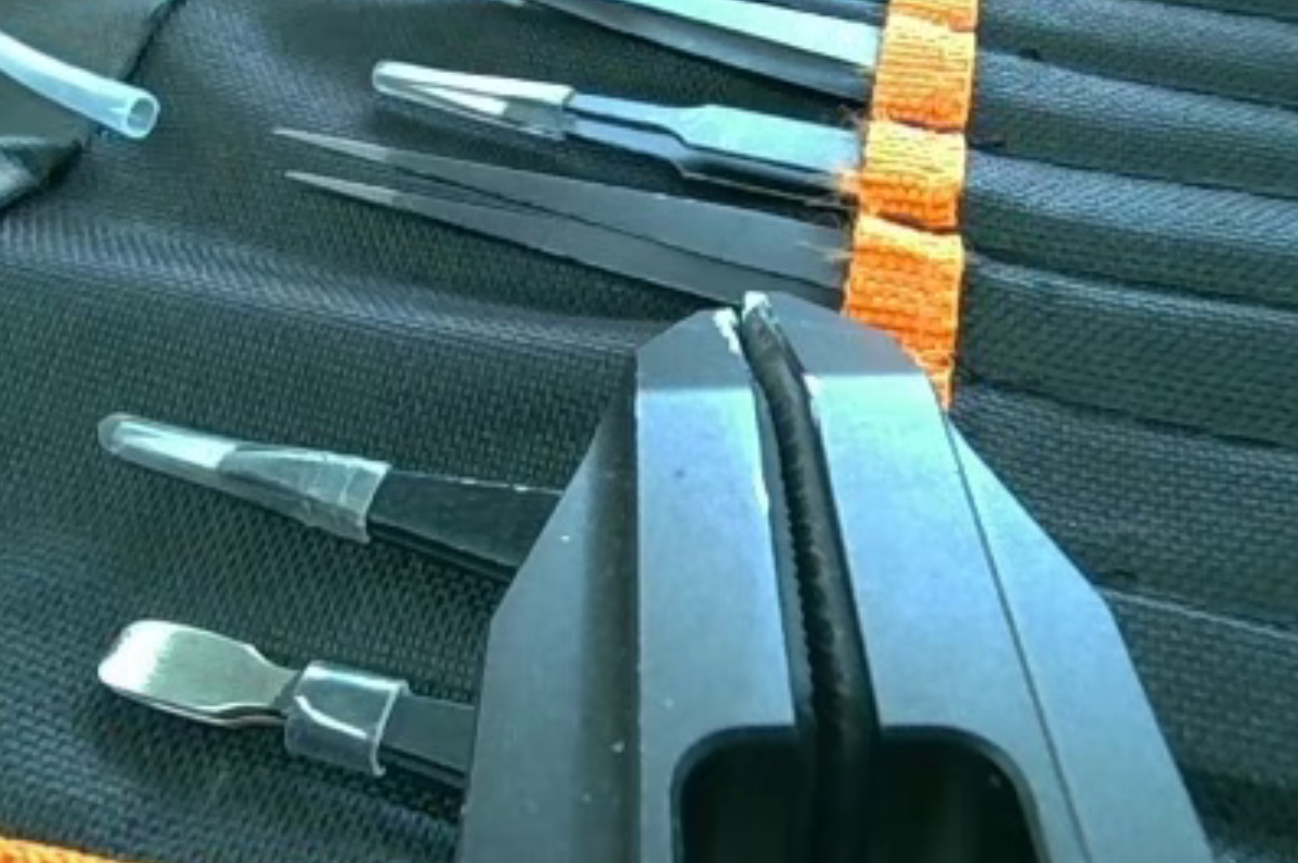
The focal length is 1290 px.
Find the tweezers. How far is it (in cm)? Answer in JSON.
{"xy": [704, 250], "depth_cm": 12.9}
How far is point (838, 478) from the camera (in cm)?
6.9
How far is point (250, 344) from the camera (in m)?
0.122
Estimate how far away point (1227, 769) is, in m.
0.093
